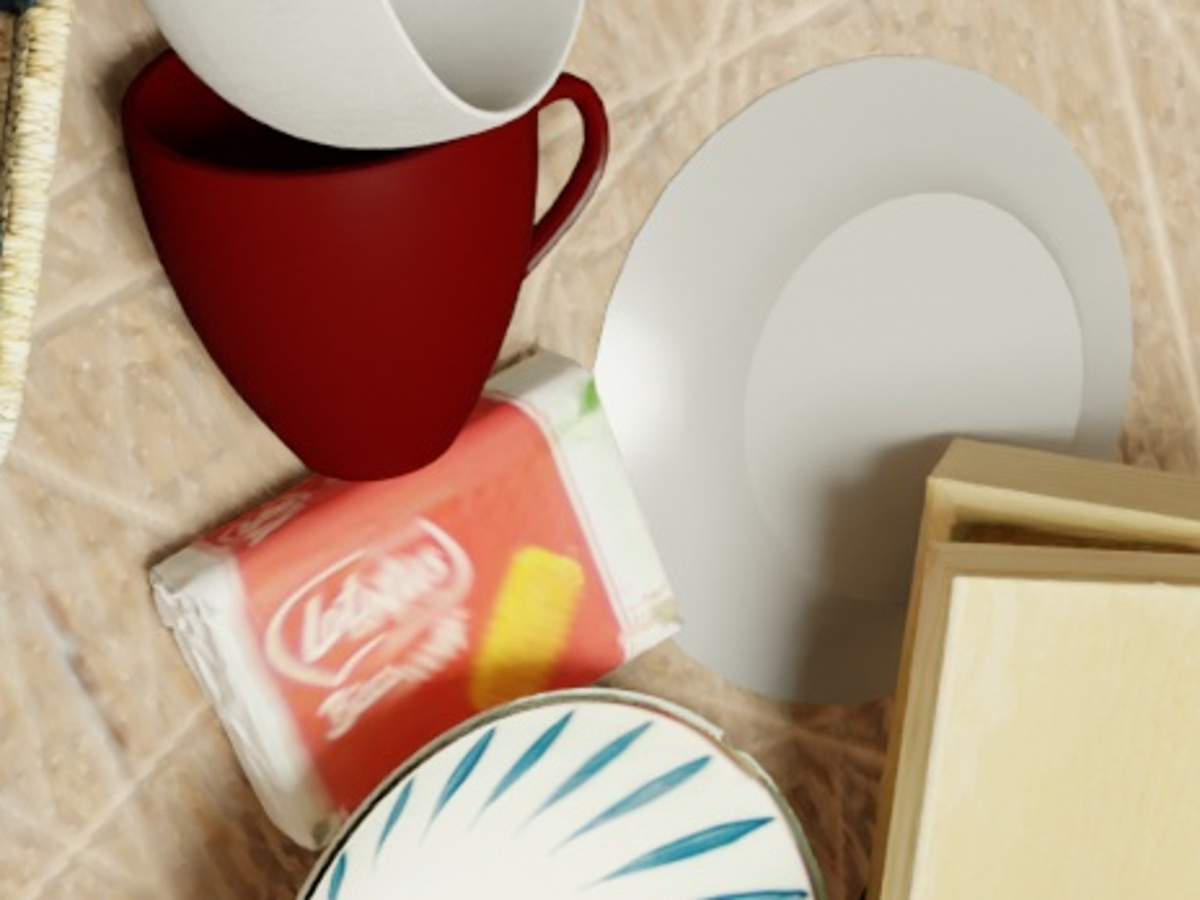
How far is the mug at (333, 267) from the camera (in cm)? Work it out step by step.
Edges: (124, 154), (610, 154)
True size ≈ 10.7 cm
Size in the image = 610 − 124 = 486 px
Focal length ≈ 2370 px
Depth = focal length × true size ÷ size in the image = 2370 × 10.7 ÷ 486 = 52.2 cm
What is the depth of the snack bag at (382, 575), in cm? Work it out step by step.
Edges: (213, 713), (631, 487)
True size ≈ 11.3 cm
Size in the image = √((631 − 213)² + (713 − 487)²) = 475 px
Depth = focal length × true size ÷ size in the image = 2370 × 11.3 ÷ 475 = 56.4 cm
